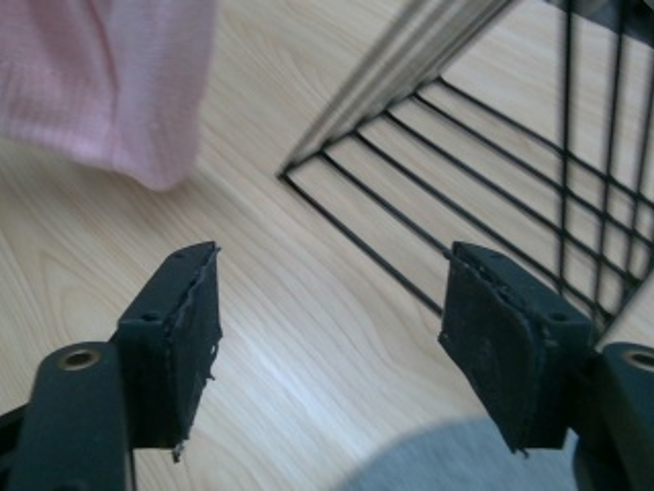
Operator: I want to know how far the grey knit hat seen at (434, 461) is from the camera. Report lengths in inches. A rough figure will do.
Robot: about 7 inches
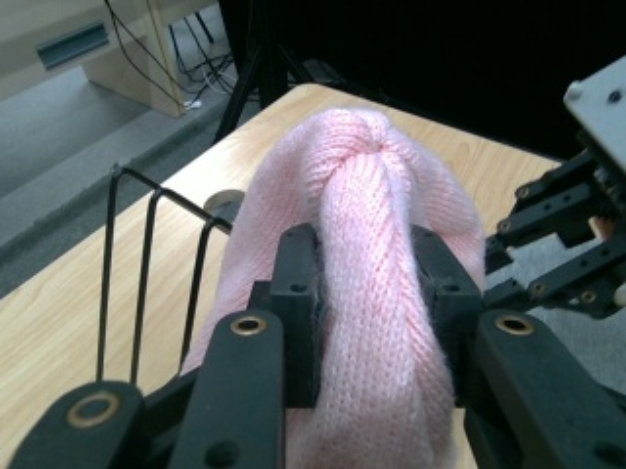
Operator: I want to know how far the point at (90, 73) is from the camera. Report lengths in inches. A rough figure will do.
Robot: about 69 inches
